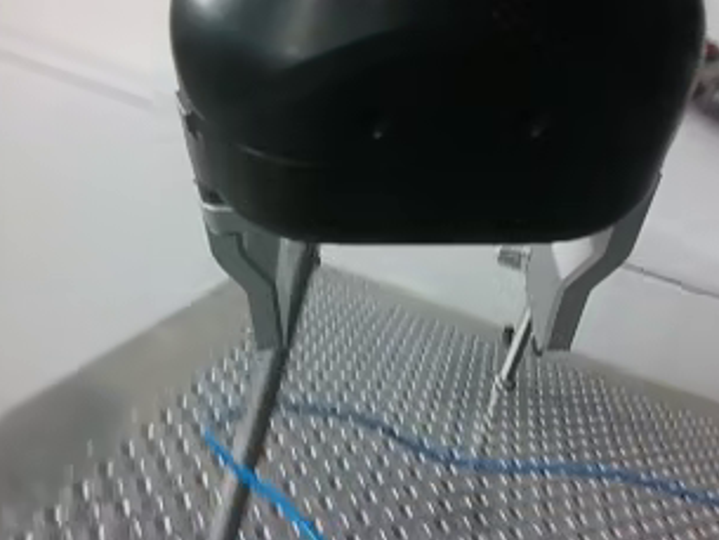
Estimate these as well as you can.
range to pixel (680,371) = 1.146 m.
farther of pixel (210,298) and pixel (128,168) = Pixel (128,168).
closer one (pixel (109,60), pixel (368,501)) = Pixel (368,501).
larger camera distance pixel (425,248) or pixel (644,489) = Pixel (425,248).
